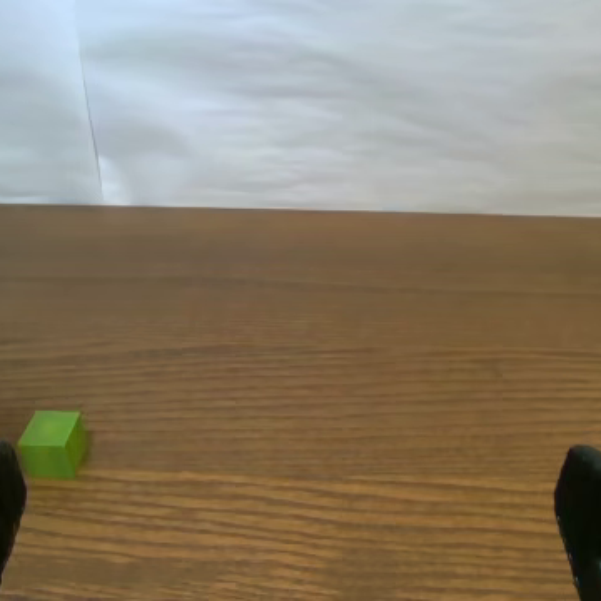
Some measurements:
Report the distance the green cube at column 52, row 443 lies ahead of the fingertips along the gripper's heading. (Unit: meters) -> 0.155 m ahead.
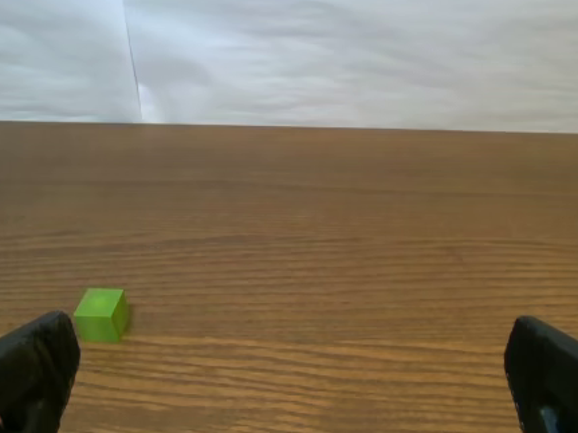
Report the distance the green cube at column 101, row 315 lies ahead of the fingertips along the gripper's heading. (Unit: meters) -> 0.154 m ahead.
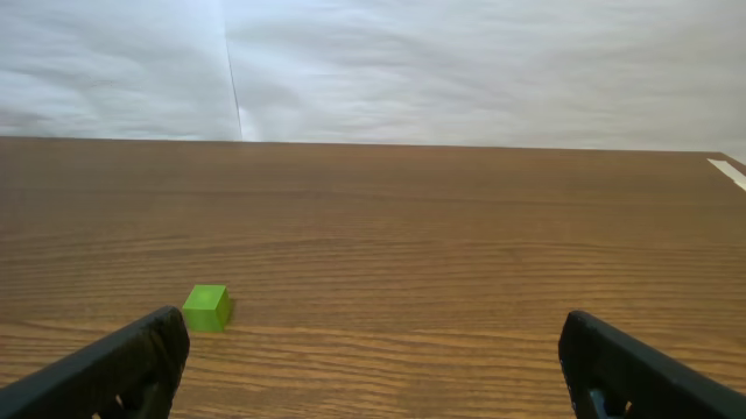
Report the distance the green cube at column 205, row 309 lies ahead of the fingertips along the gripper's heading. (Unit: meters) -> 0.154 m ahead.
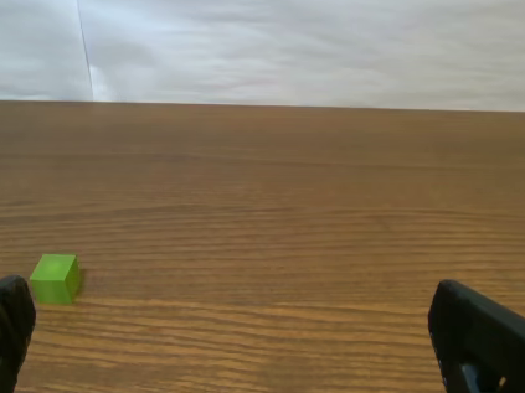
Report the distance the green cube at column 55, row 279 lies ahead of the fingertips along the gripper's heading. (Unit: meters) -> 0.154 m ahead.
